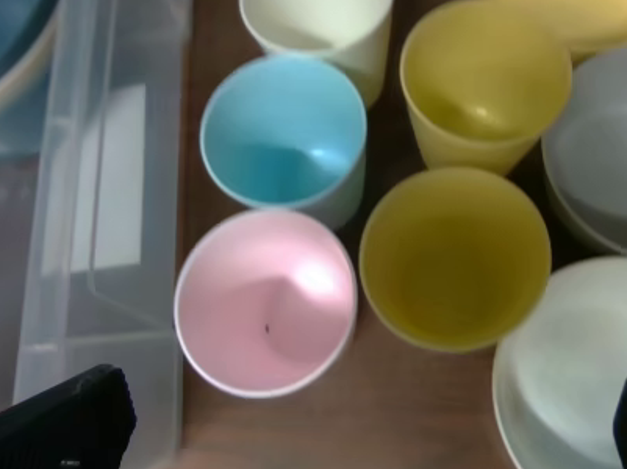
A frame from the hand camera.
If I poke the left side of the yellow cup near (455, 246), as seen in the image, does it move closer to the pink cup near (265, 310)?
No

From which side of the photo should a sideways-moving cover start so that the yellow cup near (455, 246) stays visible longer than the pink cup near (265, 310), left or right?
Left

